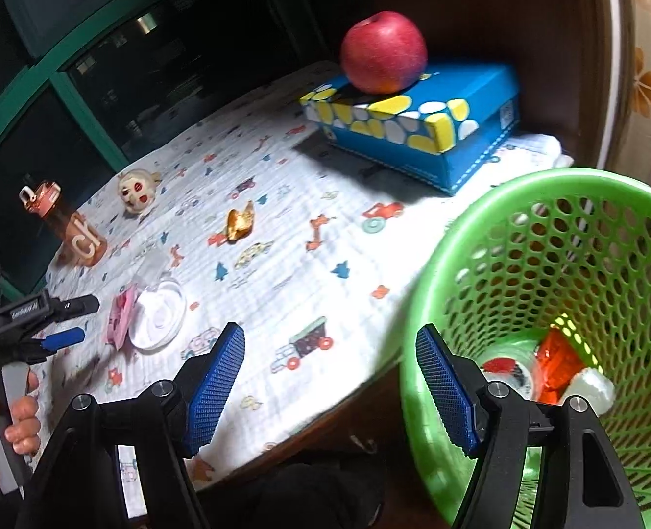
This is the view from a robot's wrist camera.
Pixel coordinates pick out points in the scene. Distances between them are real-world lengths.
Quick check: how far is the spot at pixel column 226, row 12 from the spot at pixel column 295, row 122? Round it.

45 cm

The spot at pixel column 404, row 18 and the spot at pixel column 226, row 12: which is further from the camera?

the spot at pixel column 226, row 12

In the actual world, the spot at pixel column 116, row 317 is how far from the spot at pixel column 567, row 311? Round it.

56 cm

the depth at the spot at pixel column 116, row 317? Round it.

33 cm

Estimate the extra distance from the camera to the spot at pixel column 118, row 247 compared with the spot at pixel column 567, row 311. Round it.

25 cm

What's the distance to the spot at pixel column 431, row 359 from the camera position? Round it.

10 cm

